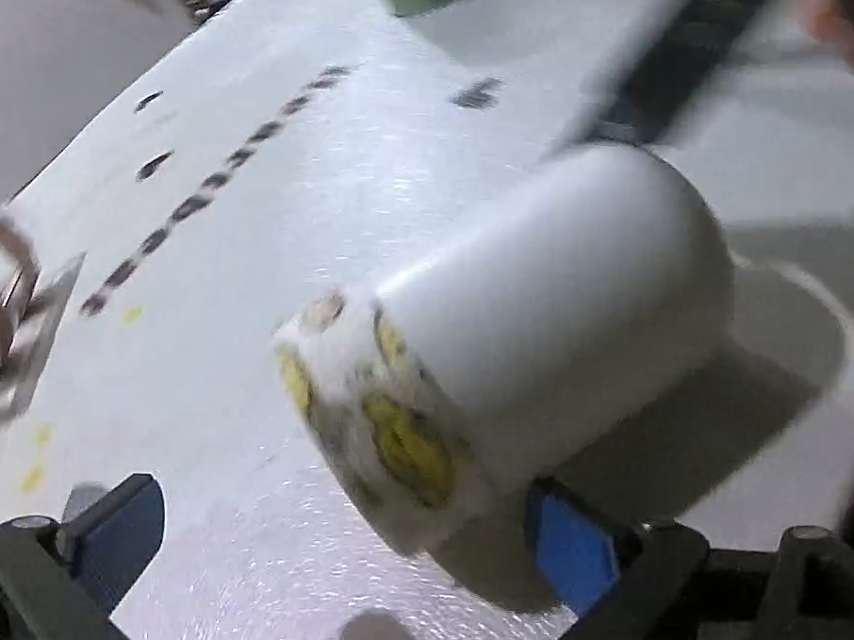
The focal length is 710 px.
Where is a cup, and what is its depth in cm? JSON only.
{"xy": [515, 362], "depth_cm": 13.0}
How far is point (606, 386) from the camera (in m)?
0.134
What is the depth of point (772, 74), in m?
0.224
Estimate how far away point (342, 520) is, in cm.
19.3
